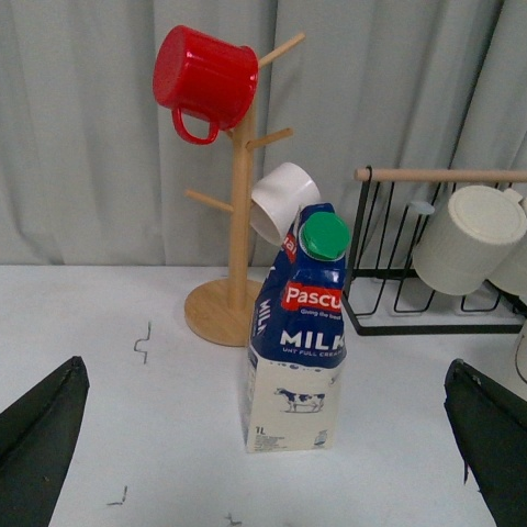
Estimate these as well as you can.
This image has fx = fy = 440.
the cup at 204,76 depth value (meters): 0.352
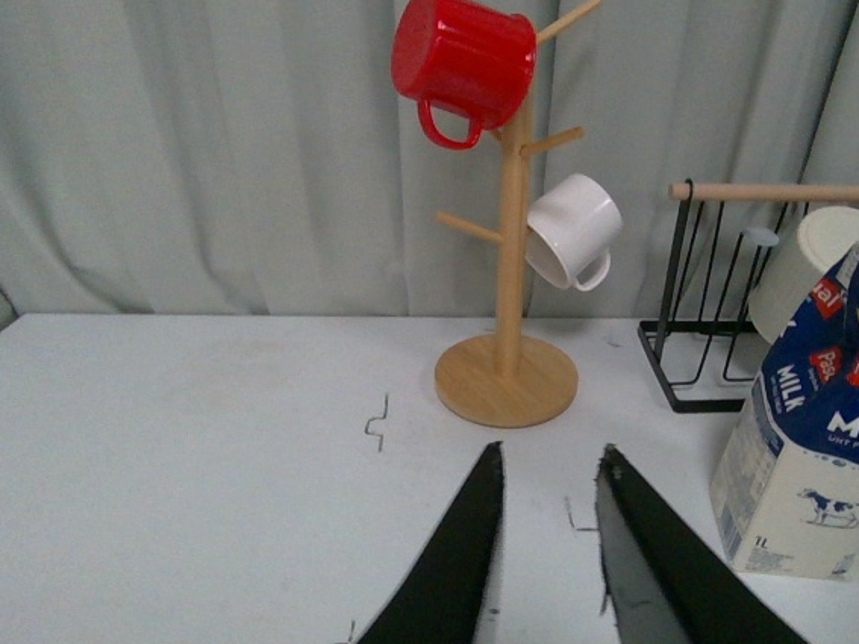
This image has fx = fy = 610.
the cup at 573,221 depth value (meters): 0.462
